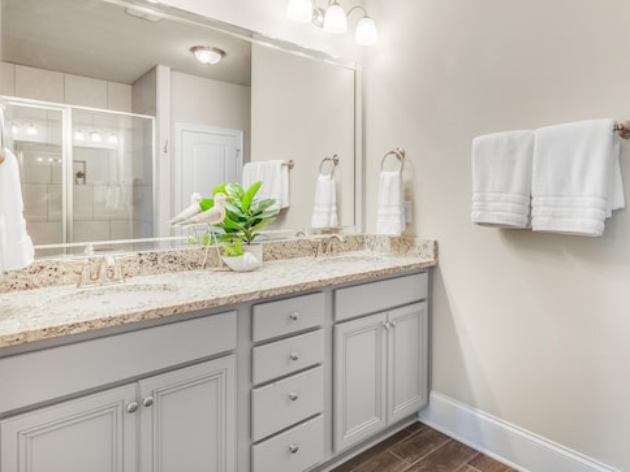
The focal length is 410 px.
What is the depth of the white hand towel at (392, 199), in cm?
221.9
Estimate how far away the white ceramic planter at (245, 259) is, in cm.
179.0
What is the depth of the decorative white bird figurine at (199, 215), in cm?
175.8
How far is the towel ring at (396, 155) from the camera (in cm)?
231.4
